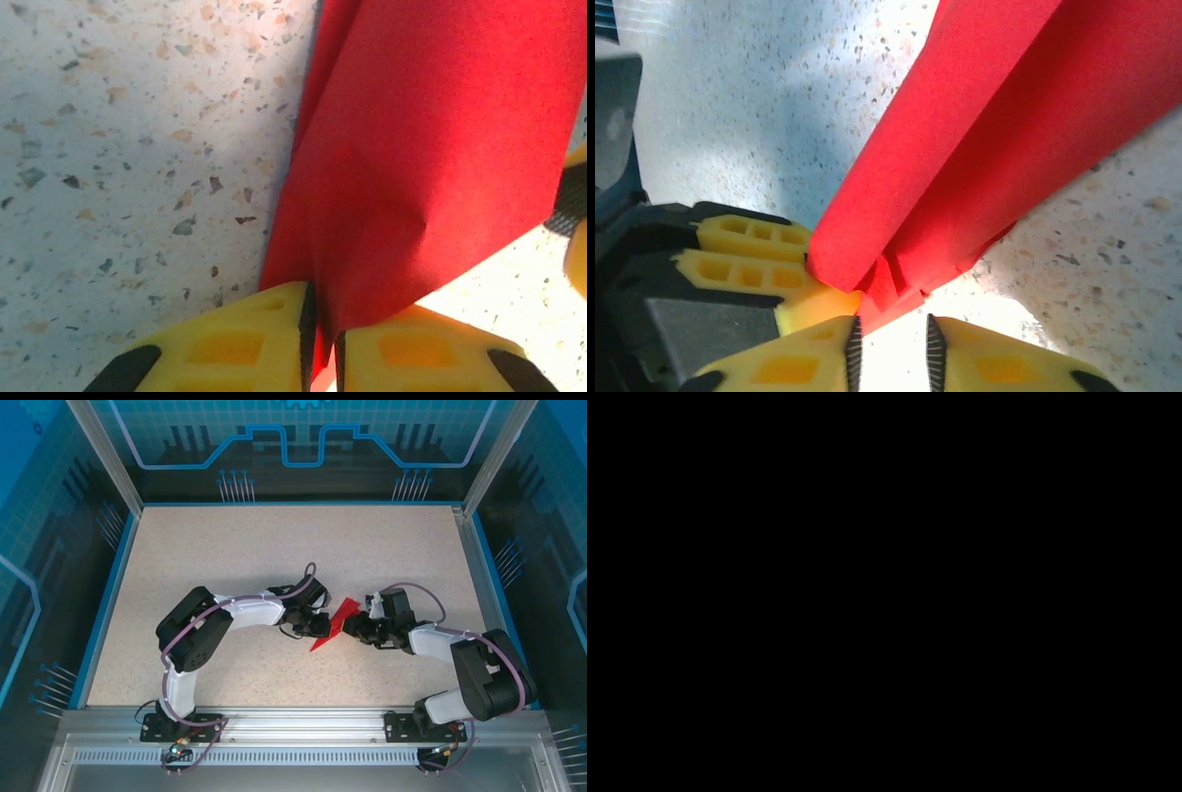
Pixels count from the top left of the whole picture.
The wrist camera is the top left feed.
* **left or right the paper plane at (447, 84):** Right
